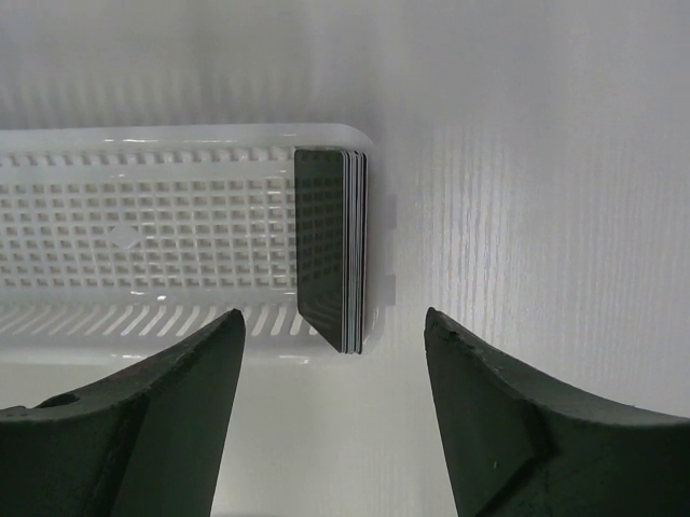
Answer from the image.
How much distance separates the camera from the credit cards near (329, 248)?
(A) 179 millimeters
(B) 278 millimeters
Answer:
(A) 179 millimeters
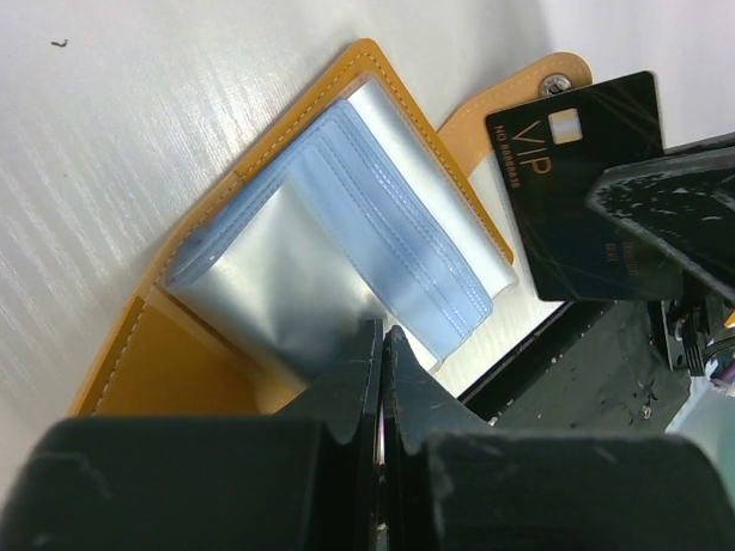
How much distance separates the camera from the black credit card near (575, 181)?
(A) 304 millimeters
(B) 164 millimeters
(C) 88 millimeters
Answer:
(B) 164 millimeters
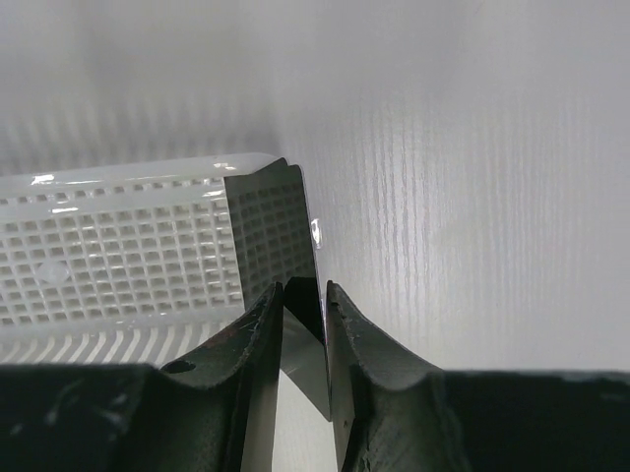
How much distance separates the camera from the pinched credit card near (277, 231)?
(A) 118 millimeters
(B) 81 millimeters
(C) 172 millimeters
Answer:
(C) 172 millimeters
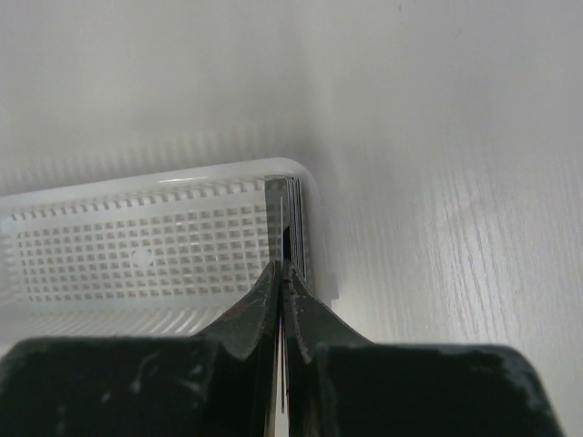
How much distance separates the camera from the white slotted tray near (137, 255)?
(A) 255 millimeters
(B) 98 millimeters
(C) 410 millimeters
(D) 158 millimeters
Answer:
(A) 255 millimeters
